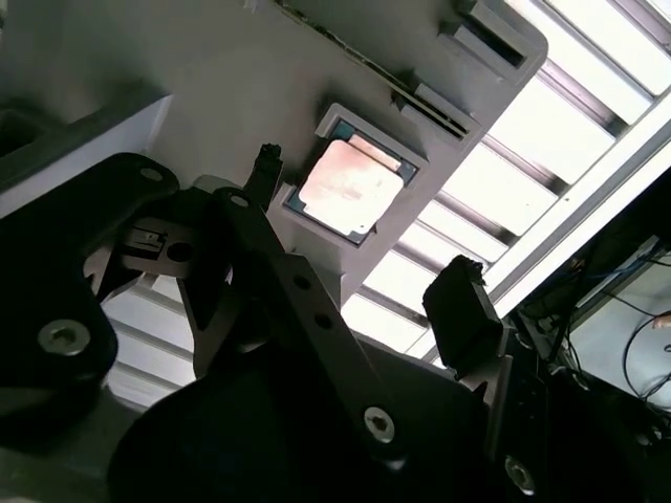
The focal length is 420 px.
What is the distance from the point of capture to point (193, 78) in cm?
19.6

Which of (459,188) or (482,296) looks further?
(459,188)

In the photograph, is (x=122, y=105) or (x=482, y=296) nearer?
(x=482, y=296)

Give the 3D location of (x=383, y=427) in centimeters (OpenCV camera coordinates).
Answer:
(0.8, 2.8, 6.4)

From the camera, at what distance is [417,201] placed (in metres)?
0.23

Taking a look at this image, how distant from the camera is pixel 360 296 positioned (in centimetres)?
27.4

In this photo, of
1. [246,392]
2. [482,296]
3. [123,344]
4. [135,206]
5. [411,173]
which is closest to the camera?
[246,392]

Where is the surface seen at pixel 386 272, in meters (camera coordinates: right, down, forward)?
(0.033, 0.015, 0.263)

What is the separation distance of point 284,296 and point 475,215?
0.19m

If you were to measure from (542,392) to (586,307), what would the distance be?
1285 mm

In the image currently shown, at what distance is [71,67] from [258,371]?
197mm

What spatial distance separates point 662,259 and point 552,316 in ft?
1.13

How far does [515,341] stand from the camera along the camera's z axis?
0.12m

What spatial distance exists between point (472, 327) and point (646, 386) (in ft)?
5.37

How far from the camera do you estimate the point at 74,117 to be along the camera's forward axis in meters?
0.21

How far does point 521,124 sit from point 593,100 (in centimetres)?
3.6

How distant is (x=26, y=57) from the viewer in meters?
0.19

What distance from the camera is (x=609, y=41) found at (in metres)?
0.19

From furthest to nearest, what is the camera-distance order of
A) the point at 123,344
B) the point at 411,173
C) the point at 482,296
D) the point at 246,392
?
the point at 123,344
the point at 411,173
the point at 482,296
the point at 246,392

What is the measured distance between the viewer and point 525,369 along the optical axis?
10.0cm

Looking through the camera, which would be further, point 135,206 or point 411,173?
point 411,173

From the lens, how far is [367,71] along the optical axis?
0.632 ft

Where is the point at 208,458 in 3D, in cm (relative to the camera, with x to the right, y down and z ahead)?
(-1.7, 2.8, 5.6)
